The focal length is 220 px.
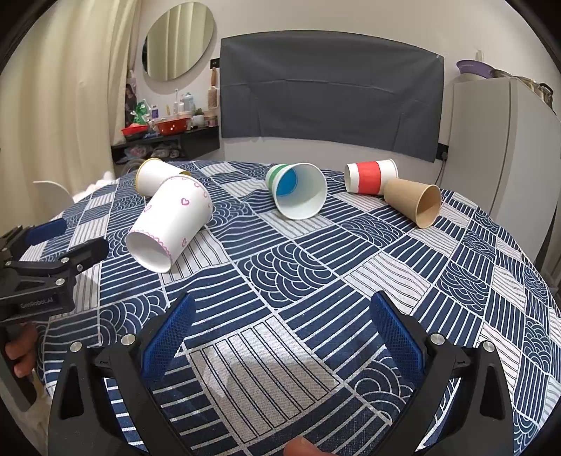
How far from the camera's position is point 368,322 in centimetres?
15.0

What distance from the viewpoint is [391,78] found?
2.373 ft

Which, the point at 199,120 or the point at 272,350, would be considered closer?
the point at 272,350

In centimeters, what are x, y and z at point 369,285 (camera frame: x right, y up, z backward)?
(8.4, -4.8, -18.5)

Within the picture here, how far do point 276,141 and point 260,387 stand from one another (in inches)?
42.93

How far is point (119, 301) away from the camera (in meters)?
0.151

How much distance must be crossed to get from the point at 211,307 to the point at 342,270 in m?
0.126

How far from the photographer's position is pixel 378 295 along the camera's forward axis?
106 mm

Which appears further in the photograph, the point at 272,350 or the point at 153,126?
the point at 153,126

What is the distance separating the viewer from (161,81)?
3.130ft

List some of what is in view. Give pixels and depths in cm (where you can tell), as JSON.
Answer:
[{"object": "white fridge", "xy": [508, 140]}, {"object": "brown cup", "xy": [414, 202], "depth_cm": 26.5}, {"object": "red-banded cup", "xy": [372, 176], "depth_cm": 34.6}, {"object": "green-banded cup", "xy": [298, 191], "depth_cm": 32.4}, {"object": "yellow-rimmed white cup", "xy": [154, 175], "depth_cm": 30.4}]

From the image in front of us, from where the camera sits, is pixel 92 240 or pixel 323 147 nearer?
pixel 92 240

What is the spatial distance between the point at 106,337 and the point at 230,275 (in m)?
0.130

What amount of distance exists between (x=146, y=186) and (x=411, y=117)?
1102 millimetres

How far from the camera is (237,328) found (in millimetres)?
147

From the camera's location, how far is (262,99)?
0.941 meters

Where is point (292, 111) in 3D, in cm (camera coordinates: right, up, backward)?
(6.9, 60.0, -94.0)

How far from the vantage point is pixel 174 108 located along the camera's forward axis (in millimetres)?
1019
